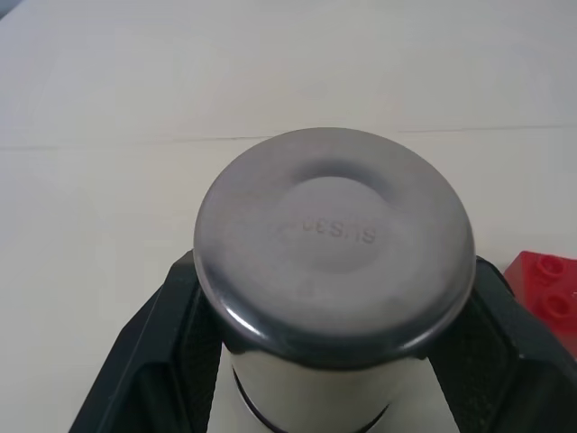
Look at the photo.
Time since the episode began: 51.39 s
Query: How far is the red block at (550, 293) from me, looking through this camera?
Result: Roughly 4.5 inches.
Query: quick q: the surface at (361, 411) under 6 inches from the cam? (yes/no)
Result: Yes.
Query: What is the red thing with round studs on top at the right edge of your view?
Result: A toy building brick
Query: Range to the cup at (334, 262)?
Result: Roughly 2.3 inches.
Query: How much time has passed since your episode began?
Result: 51.39 s
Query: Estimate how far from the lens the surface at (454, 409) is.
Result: Roughly 2.9 inches.
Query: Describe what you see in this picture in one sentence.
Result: A round metal object with a shiny grey end and a pale side sits between the black fingers of a gripper, above a white surface with a red toy brick at the right.
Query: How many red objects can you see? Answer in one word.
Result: One
